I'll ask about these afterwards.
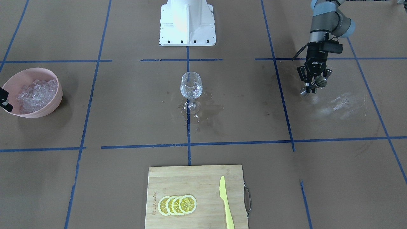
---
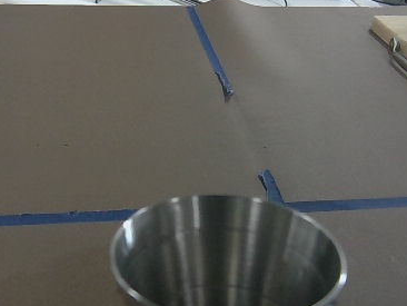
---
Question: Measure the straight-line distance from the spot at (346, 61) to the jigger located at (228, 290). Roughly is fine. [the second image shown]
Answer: 39 centimetres.

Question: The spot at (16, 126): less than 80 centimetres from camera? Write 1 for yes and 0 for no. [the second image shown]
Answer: 1

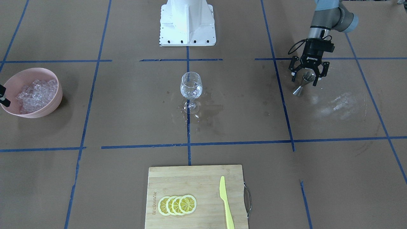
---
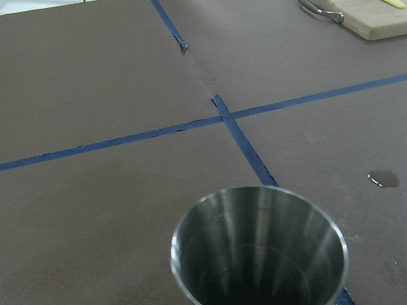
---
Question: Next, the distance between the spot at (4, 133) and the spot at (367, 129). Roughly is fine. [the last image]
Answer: 33 centimetres.

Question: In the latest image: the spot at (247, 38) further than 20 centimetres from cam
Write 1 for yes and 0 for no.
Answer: 1

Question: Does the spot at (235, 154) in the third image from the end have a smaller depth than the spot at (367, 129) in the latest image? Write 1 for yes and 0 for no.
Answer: 0

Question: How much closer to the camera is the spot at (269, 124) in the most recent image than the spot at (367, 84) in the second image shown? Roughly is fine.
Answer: 17 centimetres.

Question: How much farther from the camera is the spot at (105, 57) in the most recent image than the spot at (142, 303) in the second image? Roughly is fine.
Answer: 29 centimetres.

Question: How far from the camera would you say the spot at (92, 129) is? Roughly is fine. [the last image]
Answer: 35 centimetres.

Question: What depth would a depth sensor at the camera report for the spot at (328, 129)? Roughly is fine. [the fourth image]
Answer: 33 centimetres.

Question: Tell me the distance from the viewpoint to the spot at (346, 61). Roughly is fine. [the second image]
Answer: 56 centimetres.

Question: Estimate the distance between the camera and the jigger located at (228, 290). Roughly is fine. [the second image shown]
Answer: 23 centimetres.

